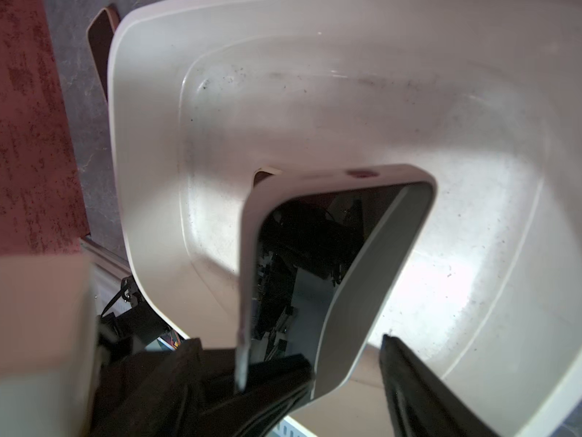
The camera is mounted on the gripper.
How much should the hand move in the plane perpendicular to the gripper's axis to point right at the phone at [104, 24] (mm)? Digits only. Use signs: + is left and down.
248, -153
